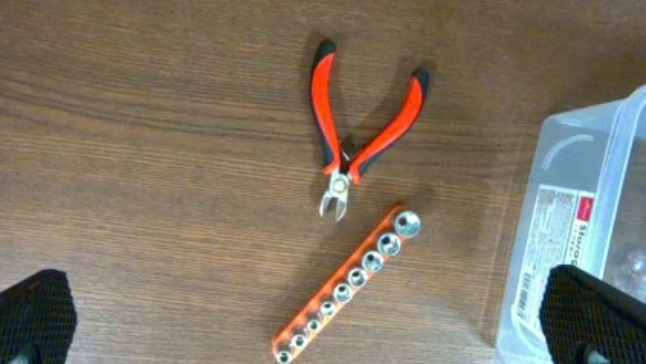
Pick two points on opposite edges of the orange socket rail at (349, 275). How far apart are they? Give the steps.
Physical size ≈ 12.2 cm
Opposite edges: (273, 354), (413, 211)
Size in the image = √((413 - 273)² + (354 - 211)²) = 200 px
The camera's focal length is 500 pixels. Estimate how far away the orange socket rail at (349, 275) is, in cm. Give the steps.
Depth = focal length · physical size / size in the image = 500 · 12.2 / 200 = 30.5 cm
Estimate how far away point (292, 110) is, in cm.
31.9
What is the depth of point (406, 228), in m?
0.307
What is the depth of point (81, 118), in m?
0.311
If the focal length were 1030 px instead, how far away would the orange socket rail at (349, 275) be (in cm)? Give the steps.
Depth = focal length · physical size / size in the image = 1030 · 12.2 / 200 = 62.8 cm
